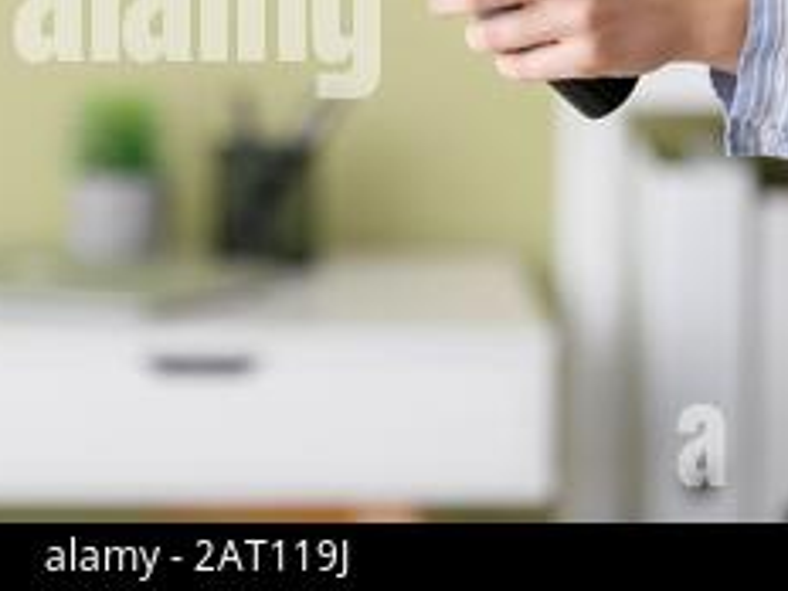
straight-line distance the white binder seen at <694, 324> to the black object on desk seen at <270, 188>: 1.3 ft
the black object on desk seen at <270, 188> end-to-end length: 0.5 ft
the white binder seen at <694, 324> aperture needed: 0.3 ft
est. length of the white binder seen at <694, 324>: 1.0 ft
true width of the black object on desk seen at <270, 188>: 0.3 ft
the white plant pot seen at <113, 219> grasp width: 0.3 ft
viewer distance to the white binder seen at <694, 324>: 9.7 ft
